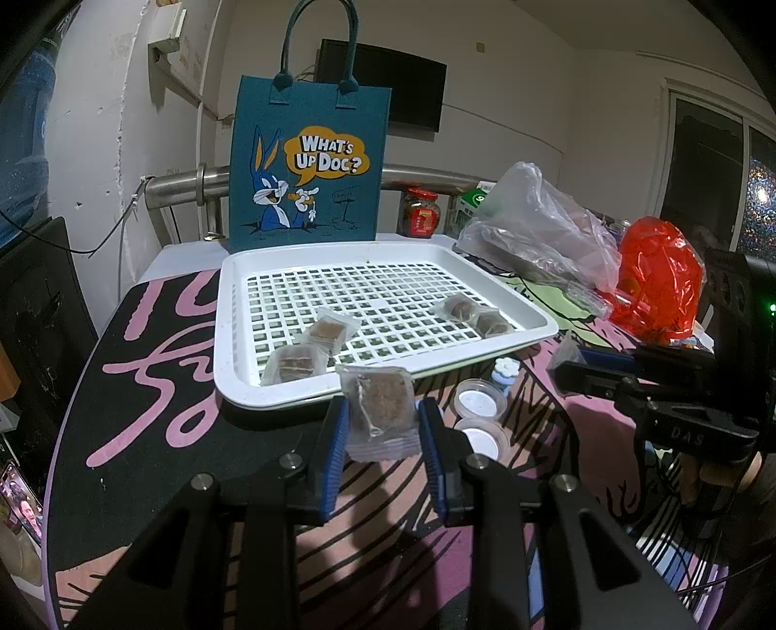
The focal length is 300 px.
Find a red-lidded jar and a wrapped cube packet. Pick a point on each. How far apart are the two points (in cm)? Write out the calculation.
Red-lidded jar: pixel (420, 211), depth ≈ 57.5 cm
Wrapped cube packet: pixel (380, 412), depth ≈ 11.6 cm
Offset across the image ≈ 28.1 cm
Depth offset = 57.5 - 11.6 = 45.9 cm
Distance = sqrt(offset across the image^2 + depth offset^2) = sqrt(28.1^2 + 45.9^2) = 53.8 cm
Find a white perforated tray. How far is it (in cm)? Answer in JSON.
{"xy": [228, 339], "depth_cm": 19.3}
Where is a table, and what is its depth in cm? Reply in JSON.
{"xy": [159, 387], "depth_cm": 18.1}
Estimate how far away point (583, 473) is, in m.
0.163
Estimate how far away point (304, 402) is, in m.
0.163
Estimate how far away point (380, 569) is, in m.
0.111
